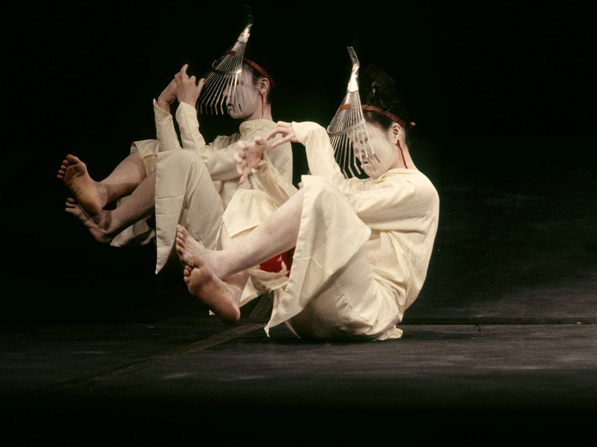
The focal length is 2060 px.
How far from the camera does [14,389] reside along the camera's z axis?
352 cm

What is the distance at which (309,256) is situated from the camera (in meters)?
4.62

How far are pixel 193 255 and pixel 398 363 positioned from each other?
0.58 metres

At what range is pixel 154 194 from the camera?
6.49 m

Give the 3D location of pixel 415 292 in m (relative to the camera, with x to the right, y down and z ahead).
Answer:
(0.29, 0.17, 5.17)

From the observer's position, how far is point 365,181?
5.38 meters

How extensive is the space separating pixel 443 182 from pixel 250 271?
329 centimetres

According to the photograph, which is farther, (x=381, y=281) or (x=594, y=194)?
(x=594, y=194)

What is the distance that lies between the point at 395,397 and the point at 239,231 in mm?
1704

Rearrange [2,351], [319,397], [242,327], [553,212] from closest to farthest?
[319,397] → [2,351] → [242,327] → [553,212]

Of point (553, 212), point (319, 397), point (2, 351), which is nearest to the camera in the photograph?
point (319, 397)

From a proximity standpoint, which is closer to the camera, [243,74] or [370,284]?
[370,284]

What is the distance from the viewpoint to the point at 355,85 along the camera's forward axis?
5.29 m

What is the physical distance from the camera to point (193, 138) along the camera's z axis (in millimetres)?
6427

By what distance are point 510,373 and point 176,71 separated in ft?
16.9

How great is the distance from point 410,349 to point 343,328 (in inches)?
12.3

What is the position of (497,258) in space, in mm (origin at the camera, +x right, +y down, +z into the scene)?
(655, 115, 6766)

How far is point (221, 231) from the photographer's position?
4.81 metres

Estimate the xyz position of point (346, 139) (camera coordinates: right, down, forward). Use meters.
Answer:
(0.13, -0.22, 5.47)

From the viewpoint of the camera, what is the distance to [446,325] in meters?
5.74

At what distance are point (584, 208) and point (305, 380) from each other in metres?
3.94

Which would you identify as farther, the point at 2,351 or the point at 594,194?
the point at 594,194

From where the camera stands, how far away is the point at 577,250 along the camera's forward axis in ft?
22.4
